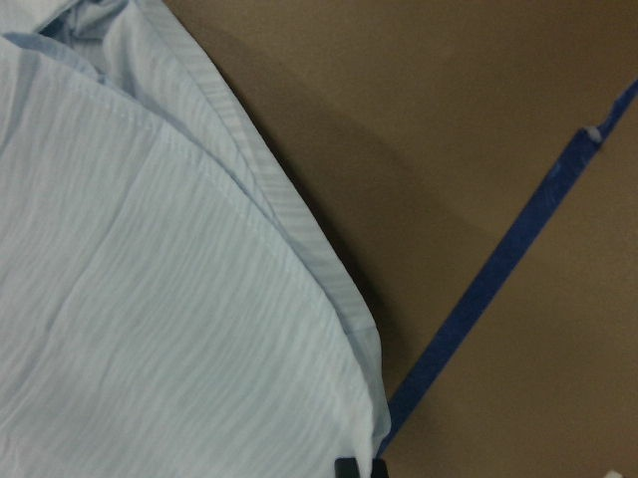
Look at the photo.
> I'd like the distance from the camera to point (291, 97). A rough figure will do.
About 8in
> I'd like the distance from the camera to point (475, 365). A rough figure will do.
About 8in
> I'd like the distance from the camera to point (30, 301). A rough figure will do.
About 9in
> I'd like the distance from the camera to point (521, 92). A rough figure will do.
About 7in
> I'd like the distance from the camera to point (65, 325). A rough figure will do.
About 9in
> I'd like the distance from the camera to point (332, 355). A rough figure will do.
About 7in
